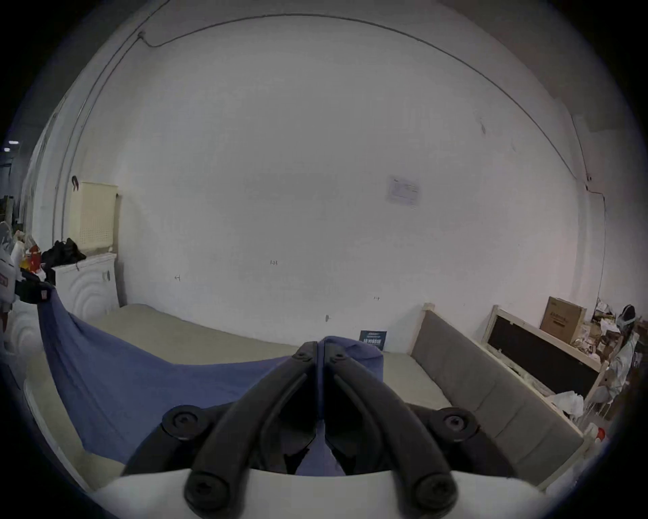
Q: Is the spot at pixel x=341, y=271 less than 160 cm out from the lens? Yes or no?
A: Yes
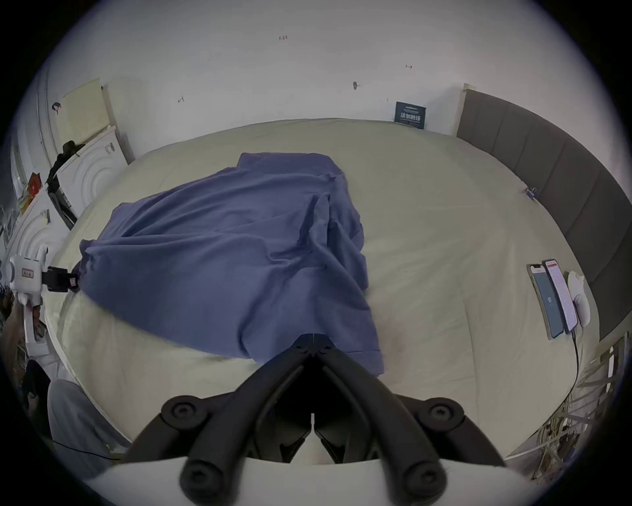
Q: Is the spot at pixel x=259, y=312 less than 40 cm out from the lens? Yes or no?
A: Yes
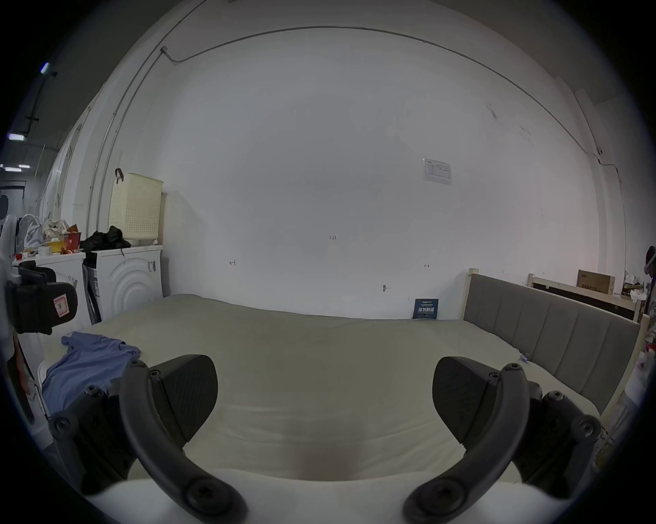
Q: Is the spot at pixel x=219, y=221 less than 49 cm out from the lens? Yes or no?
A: No
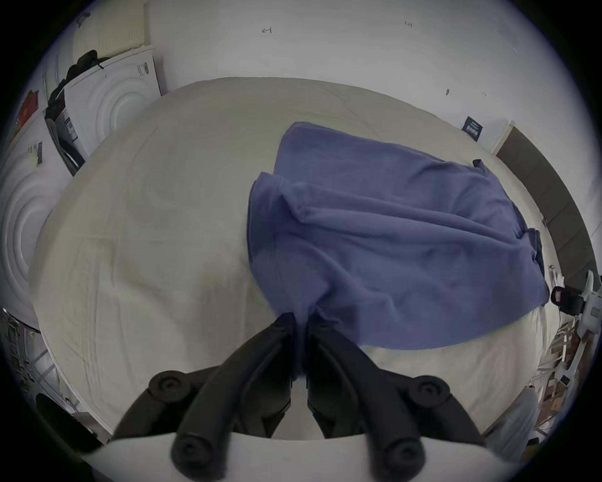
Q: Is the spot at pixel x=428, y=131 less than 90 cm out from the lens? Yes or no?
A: Yes
